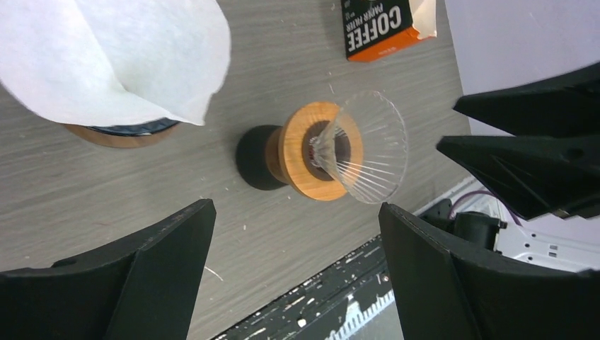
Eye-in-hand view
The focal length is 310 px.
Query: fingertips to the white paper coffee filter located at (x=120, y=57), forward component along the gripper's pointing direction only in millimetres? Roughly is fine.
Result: 110 millimeters
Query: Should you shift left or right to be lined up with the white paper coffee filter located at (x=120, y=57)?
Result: Left
